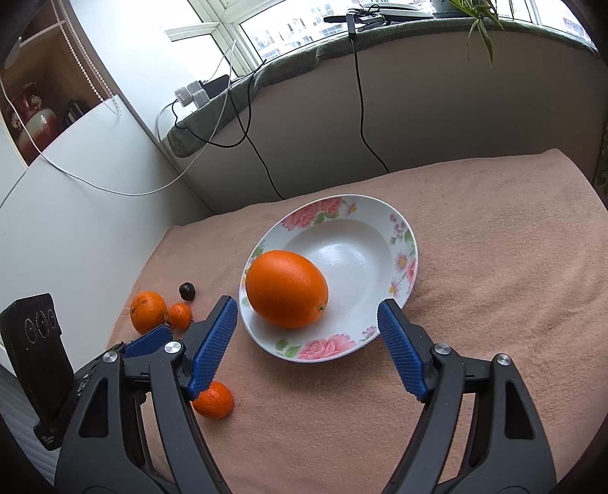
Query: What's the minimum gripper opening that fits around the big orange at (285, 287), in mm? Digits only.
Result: 72
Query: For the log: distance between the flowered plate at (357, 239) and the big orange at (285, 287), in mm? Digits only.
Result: 101
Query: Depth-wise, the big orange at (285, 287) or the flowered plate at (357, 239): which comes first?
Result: big orange
